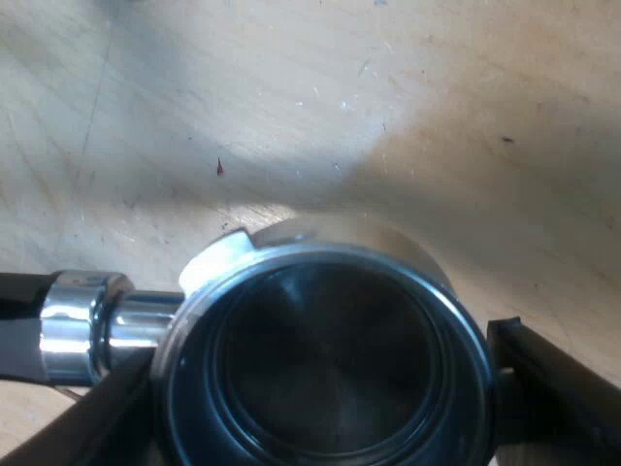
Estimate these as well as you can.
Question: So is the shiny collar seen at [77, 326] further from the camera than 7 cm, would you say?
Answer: Yes

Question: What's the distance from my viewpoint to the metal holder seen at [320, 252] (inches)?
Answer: 3.6 in

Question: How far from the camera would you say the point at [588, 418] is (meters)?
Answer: 0.077 m

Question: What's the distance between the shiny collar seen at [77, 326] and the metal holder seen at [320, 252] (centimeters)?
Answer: 5.9 cm

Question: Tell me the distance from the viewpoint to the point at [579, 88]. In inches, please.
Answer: 7.4 in

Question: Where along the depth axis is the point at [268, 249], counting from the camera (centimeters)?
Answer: 9.3 cm

